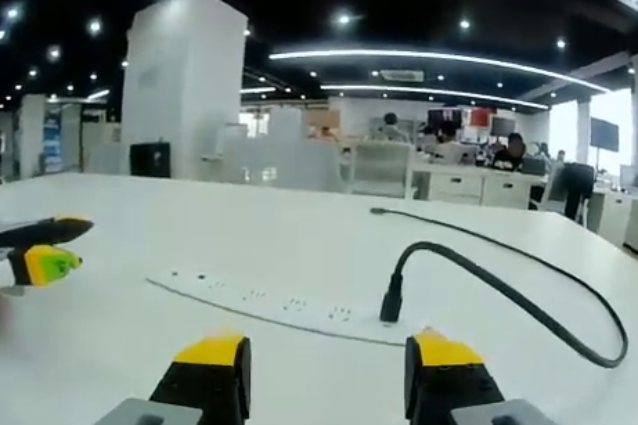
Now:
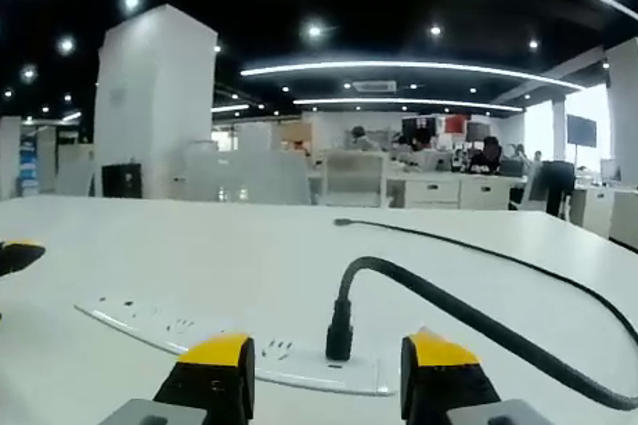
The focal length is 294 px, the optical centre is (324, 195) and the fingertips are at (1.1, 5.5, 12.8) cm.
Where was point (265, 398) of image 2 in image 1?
[314, 355]
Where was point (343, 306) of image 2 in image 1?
[398, 279]
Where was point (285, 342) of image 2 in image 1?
[346, 308]
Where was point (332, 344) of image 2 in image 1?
[386, 307]
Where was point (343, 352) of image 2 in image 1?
[394, 315]
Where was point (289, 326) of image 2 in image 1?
[343, 297]
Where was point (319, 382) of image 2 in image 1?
[373, 338]
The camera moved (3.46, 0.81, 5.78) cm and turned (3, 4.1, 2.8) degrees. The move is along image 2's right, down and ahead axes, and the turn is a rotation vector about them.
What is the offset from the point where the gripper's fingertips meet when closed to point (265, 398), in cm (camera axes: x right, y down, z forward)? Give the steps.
In image 1: (314, 355)
Lens distortion: too large to triangulate
Depth ≈ 13.9 cm
Right of the camera ≈ -3.5 cm
Down from the camera ≈ 11.8 cm
Offset = (right, down, depth) - fingertips = (-3.5, 11.8, 13.9) - (1.1, 5.5, 12.8) = (-4.6, 6.3, 1.1) cm
Between the fingers? no
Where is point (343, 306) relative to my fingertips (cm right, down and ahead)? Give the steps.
In image 1: (398, 279)
Lens distortion: too large to triangulate
Depth ≈ 16.9 cm
Right of the camera ≈ 1.1 cm
Down from the camera ≈ 6.7 cm
Offset = (right, down, depth) - fingertips = (1.1, 6.7, 16.9) - (1.1, 5.5, 12.8) = (0.0, 1.2, 4.1) cm
Between the fingers? no
